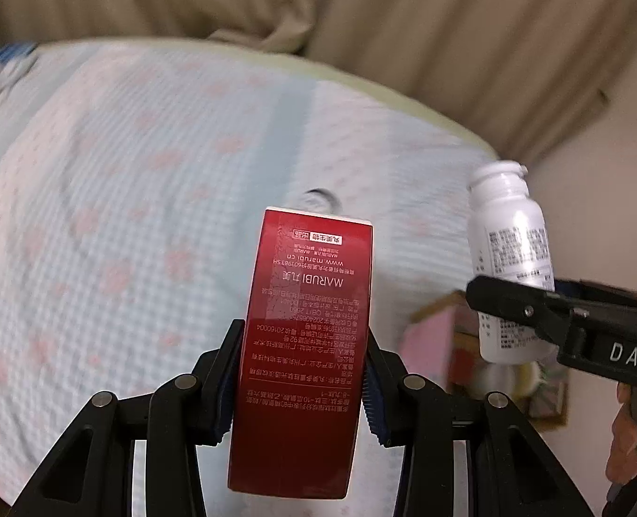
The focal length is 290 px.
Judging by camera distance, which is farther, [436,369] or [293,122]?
[293,122]

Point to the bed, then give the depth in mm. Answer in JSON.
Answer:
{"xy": [88, 229], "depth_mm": 320}

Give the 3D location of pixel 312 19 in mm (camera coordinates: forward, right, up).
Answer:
(528, -3, 581)

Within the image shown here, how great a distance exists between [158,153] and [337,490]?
1.589 ft

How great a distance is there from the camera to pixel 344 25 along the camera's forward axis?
21.78 inches

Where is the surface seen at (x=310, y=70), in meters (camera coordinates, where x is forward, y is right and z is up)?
(0.566, -0.010, 0.431)

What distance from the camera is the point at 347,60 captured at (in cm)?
66.1

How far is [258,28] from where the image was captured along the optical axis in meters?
0.564

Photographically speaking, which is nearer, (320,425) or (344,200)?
(320,425)

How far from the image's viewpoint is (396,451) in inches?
12.56

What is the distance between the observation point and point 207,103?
0.459m

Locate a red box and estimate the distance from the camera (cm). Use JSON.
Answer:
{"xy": [305, 338], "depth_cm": 9.0}

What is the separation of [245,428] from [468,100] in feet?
3.201

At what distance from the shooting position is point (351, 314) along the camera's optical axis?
0.313ft

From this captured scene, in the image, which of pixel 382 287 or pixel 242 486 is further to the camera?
pixel 382 287

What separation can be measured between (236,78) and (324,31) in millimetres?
289

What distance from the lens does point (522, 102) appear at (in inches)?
24.80

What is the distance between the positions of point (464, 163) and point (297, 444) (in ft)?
2.191

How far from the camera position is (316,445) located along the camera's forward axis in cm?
8.1
